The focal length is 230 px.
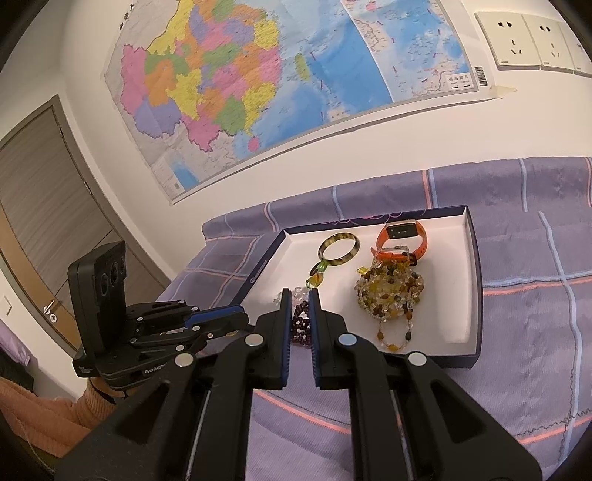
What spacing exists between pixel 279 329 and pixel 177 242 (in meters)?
1.102

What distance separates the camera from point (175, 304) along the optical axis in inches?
8.36

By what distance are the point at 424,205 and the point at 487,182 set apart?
0.378 ft

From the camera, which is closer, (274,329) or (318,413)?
(274,329)

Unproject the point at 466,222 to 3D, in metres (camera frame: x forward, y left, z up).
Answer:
(0.228, -0.211, 0.020)

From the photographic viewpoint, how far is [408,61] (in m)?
0.211

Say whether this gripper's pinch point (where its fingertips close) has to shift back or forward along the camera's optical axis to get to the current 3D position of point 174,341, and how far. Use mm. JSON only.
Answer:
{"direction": "forward", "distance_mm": 18}

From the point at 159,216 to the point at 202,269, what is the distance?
620 mm

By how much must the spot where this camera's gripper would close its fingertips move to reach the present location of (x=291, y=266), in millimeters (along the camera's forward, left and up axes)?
(229, 12, -7)

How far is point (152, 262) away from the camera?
134.6 cm

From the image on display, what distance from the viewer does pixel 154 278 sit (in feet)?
4.425

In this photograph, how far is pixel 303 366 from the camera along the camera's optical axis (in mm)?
212

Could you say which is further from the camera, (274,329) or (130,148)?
(130,148)

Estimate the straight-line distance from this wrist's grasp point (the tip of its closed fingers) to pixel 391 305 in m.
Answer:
0.122

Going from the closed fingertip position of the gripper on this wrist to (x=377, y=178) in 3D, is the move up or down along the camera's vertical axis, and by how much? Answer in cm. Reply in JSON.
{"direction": "up", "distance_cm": 13.6}

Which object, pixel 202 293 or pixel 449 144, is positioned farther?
pixel 202 293

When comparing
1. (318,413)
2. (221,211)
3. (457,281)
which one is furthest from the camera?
(221,211)

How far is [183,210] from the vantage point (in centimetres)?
76.1

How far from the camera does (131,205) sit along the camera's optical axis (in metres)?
1.049

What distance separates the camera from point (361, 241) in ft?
1.044

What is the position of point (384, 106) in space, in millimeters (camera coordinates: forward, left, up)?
(276, -126, 194)

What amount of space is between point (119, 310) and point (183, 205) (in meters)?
0.655

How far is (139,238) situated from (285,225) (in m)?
1.293

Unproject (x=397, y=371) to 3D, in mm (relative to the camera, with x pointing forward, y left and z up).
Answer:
(63, -34, -45)

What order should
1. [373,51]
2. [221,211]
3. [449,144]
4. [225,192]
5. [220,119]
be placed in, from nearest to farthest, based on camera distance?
1. [373,51]
2. [449,144]
3. [220,119]
4. [225,192]
5. [221,211]

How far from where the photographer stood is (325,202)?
0.422m

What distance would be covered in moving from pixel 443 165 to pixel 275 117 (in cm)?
29.6
